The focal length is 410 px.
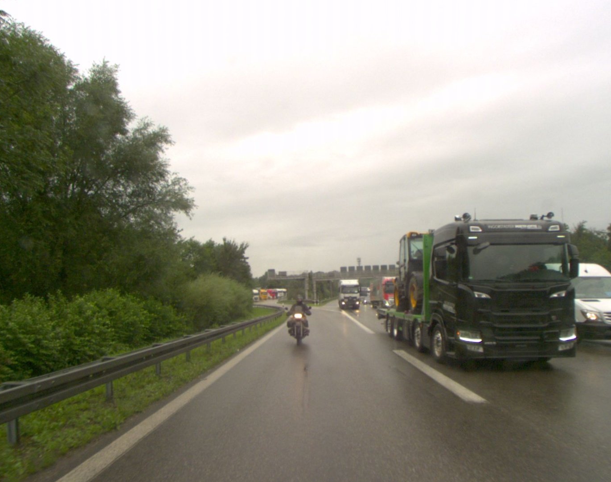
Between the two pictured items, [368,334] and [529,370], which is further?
[368,334]

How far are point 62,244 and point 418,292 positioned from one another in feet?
57.4

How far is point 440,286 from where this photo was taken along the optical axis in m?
8.68

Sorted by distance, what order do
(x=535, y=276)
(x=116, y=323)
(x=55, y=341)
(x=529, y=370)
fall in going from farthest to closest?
(x=116, y=323) → (x=55, y=341) → (x=535, y=276) → (x=529, y=370)

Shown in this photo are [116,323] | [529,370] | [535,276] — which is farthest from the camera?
[116,323]

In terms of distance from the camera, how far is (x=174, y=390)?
23.3ft

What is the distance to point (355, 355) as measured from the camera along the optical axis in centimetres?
1133

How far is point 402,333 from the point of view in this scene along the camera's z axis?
12925mm

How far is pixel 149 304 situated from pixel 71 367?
6.58 meters

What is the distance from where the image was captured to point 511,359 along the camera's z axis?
25.4 feet

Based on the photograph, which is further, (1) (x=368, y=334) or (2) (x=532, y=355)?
(1) (x=368, y=334)

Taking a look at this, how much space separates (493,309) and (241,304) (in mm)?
32845

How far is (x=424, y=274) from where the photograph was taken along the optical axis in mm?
10461

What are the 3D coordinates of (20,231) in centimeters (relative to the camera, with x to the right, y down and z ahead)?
(-1253, -30, 1844)

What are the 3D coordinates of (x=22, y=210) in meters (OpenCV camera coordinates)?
(-14.08, -1.38, 21.03)

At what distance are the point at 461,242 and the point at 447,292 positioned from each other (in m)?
1.07

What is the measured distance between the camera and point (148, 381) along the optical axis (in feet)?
27.2

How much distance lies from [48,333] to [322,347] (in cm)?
831

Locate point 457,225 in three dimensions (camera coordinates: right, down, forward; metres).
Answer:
(3.27, -0.29, 8.74)

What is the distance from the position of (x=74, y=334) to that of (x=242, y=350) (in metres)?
5.81

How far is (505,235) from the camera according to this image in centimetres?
830

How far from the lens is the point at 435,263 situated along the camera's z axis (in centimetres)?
860
